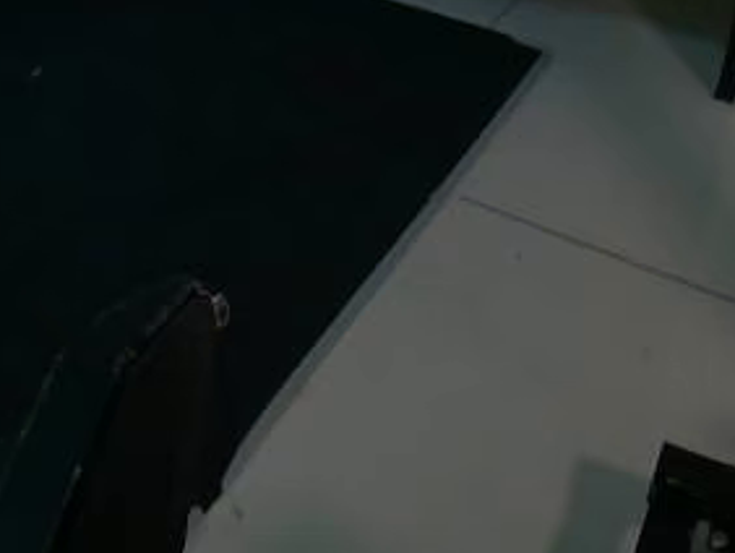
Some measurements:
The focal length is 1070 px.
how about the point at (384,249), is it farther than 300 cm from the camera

nope

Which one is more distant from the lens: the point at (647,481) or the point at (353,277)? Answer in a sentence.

The point at (353,277) lies farther out.

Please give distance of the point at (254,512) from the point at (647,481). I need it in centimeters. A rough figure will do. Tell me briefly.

About 36 cm.

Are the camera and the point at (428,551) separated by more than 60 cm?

yep

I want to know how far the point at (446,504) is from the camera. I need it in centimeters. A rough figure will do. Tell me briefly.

About 97 cm.

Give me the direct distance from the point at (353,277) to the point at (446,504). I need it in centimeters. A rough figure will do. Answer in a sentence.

I'd say 28 cm.

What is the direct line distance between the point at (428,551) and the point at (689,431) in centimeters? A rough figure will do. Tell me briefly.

Approximately 28 cm.

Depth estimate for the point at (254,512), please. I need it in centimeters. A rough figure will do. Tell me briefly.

Somewhere near 97 cm.

